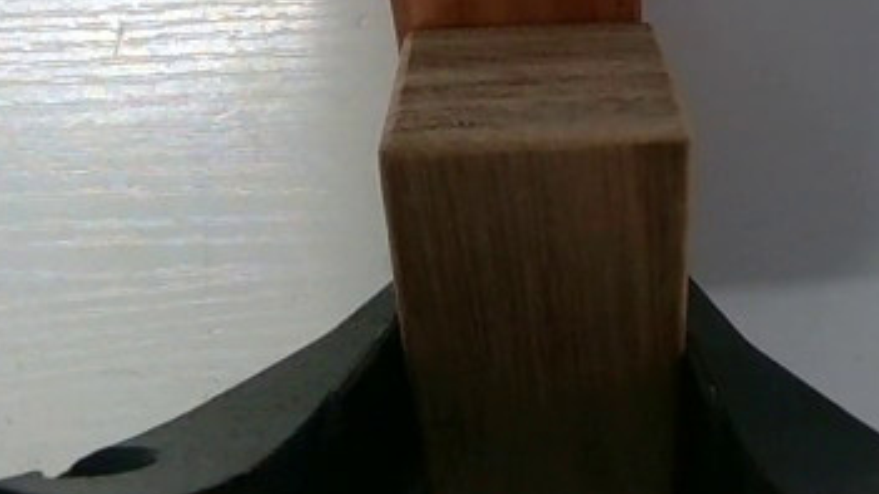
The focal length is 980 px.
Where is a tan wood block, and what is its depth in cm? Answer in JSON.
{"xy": [534, 144], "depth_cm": 9.3}
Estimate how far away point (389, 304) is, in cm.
12.0
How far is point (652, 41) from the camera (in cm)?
11.1
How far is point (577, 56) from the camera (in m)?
0.108
